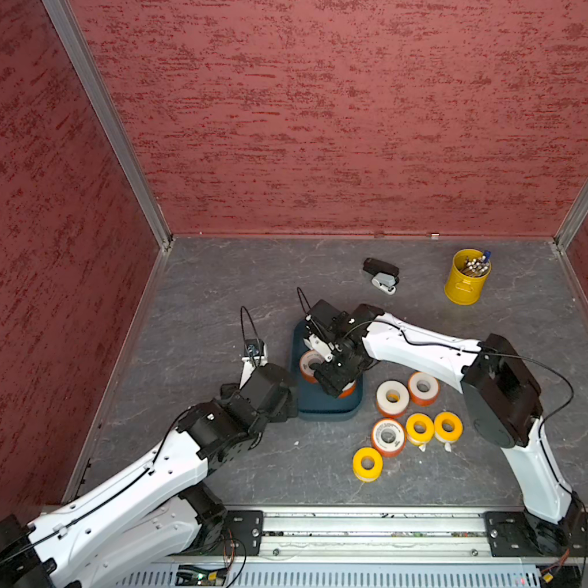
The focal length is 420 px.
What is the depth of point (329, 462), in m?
0.840
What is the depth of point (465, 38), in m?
0.837
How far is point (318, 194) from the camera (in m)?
1.147
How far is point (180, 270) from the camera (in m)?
1.166
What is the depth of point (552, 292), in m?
1.123
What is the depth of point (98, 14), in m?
0.809
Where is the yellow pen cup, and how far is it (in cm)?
(470, 268), 94.4 cm
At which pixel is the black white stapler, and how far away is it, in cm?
(384, 278), 109.8 cm
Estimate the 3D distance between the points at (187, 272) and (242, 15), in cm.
64.9
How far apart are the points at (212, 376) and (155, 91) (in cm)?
65.1
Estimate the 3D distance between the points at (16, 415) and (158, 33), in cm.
75.8
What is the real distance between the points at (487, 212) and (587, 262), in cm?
30.7
